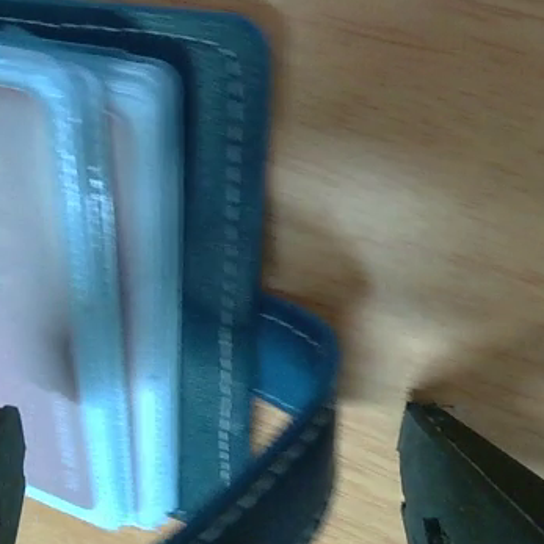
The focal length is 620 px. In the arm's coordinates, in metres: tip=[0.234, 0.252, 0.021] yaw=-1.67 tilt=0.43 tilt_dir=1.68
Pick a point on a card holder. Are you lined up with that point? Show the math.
Card holder: at (251, 508)
Going straight down, the gripper lands at: (228, 409)
Error right in the image ≈ 0.013 m
Error up in the image ≈ 0.012 m, after correcting for the viewing angle (in raw pixels, the point is below the landing spot)
Image right, in the arm's axes = (cos(yaw), sin(yaw)) = (cos(-1.67), sin(-1.67)) = (-0.099, -0.995)
Image up, in the arm's axes = (-sin(yaw), cos(yaw)) = (0.995, -0.099)
Move = error right × image right + error up × image up = 0.013 × (-0.099, -0.995) + 0.012 × (0.995, -0.099) = (0.011, -0.014) m
Target = tip + move = (0.234, 0.252) + (0.011, -0.014) = (0.245, 0.238) m
Distance to move = √(0.011² + (-0.014)²) = 0.018 m
Lined up (within 0.02 m)? 0.018 < 0.02, so yes
